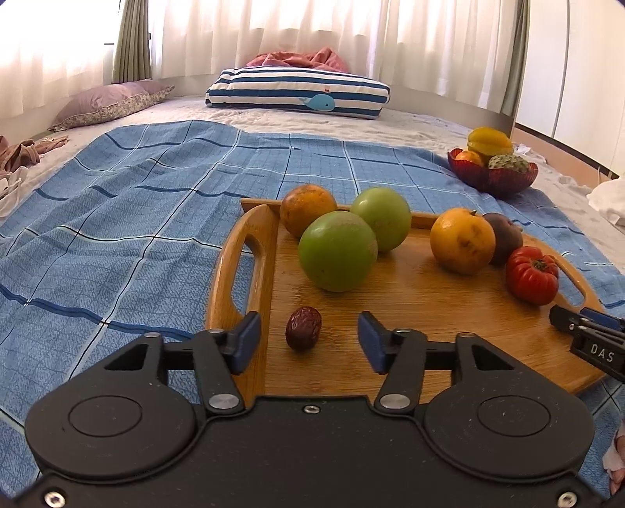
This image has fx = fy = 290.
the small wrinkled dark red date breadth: 0.020 meters
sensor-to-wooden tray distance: 0.231 meters
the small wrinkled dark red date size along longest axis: 0.029 meters
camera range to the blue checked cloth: 0.227 meters
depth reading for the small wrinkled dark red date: 0.172 meters
